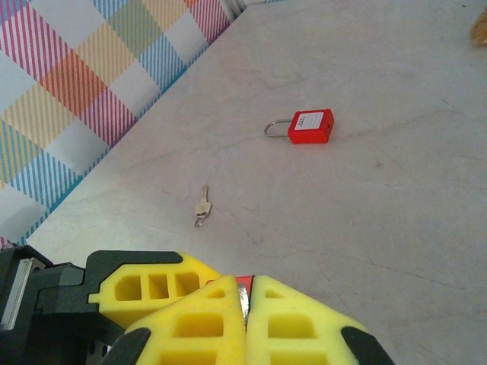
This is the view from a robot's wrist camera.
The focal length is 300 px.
For a 1 inch opening, is the red padlock narrow enough? Yes or no? No
Based on this photo, what's the distance between the red padlock at pixel (312, 125) and the small key at pixel (202, 209)? 6.6 inches
In this picture, how far from the camera is the red padlock? 13.7 inches
